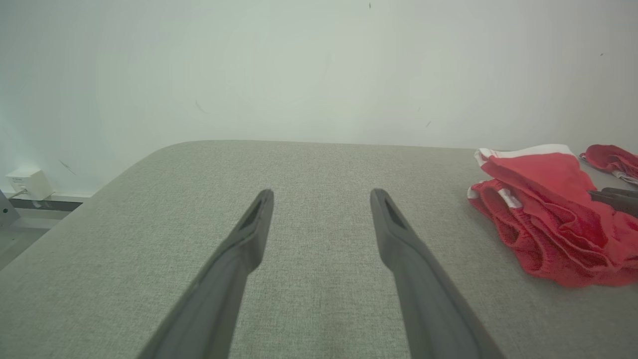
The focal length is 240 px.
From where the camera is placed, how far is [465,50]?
54.3cm

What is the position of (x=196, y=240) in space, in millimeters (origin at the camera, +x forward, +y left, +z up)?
(245, 127, -53)

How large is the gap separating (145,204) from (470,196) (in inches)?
16.06

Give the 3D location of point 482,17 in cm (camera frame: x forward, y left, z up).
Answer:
(51.0, -36.1, 38.2)

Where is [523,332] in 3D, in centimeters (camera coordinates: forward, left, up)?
(17.9, -16.0, -11.3)

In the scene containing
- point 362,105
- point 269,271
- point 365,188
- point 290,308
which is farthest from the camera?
point 362,105

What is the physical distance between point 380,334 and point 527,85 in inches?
28.35

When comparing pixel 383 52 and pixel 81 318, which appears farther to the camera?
pixel 383 52

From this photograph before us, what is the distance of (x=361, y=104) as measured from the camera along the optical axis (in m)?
0.609

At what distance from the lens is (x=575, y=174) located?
0.763 ft

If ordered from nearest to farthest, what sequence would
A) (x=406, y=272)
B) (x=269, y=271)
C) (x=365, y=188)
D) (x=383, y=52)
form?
1. (x=406, y=272)
2. (x=269, y=271)
3. (x=365, y=188)
4. (x=383, y=52)

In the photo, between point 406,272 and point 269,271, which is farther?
point 269,271

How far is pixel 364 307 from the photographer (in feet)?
0.637

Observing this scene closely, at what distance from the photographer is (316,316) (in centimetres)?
18.8

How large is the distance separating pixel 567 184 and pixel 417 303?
0.273 metres

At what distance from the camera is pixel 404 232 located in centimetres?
8.4

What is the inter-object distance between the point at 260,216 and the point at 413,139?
2.122 ft

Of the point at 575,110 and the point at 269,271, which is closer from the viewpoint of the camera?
the point at 269,271

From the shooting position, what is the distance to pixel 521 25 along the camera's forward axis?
1.683 feet

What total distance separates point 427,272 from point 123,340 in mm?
219

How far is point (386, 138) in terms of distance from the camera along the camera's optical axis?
2.132 feet

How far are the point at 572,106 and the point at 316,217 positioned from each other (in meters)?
0.784

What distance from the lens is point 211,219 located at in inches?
10.73
